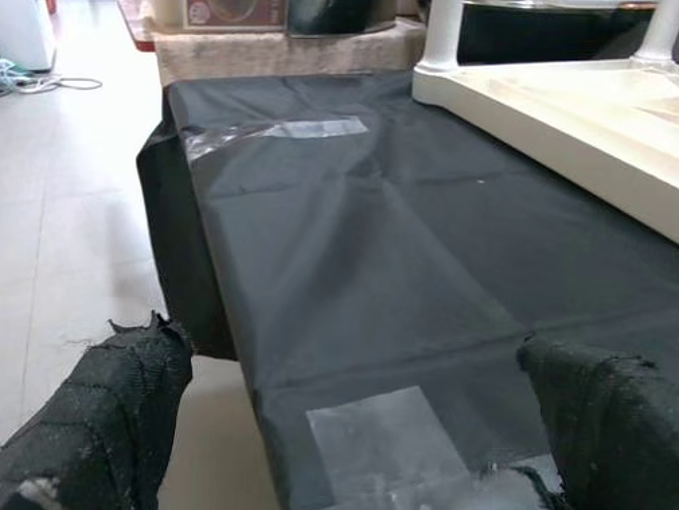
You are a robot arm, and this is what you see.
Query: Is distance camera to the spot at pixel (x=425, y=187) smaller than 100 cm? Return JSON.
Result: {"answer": true}
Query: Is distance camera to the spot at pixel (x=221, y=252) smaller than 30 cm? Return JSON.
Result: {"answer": false}
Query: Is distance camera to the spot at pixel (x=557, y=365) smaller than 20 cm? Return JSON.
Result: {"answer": true}
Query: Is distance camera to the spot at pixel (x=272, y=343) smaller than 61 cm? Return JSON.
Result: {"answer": true}
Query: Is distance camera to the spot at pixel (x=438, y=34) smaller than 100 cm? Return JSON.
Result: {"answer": true}
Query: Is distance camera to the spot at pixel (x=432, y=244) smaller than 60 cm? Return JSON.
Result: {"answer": true}
